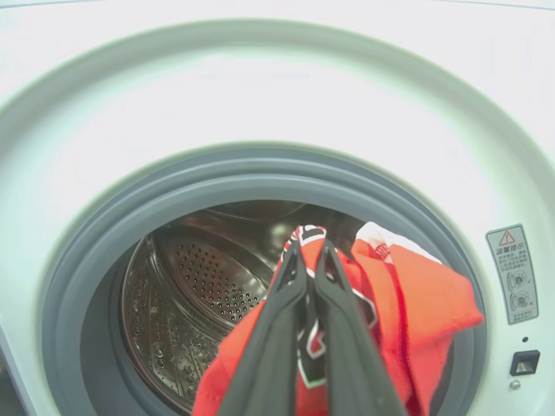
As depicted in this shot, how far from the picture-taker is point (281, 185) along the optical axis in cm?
17.5

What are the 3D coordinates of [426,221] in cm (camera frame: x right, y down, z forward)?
(9.6, 0.9, 17.1)

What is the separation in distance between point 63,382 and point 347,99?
0.283 m

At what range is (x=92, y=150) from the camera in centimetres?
18.0

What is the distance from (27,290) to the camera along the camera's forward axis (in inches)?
8.25

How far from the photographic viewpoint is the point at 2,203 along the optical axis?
193 millimetres

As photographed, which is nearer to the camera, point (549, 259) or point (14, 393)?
point (549, 259)

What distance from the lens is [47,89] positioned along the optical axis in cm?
16.9

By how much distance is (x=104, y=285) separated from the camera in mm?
224

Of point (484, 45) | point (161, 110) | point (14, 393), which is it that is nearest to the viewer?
point (484, 45)

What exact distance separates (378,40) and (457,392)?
0.268m

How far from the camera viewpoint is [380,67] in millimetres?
151

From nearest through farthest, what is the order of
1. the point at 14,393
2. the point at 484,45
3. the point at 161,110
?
the point at 484,45 → the point at 161,110 → the point at 14,393

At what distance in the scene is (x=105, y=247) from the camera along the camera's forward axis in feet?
0.637

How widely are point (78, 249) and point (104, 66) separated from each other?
116 millimetres

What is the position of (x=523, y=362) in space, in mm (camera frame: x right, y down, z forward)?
(197, 124, 191)

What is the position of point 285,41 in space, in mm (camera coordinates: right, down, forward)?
(5, -89, 153)

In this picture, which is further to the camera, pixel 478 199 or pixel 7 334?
pixel 7 334

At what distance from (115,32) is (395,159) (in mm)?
167

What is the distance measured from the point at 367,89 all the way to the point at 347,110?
16 millimetres

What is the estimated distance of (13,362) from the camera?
21.4 centimetres

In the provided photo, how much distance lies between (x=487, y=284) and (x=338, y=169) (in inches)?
5.42

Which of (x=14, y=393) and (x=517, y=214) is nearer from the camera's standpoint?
(x=517, y=214)
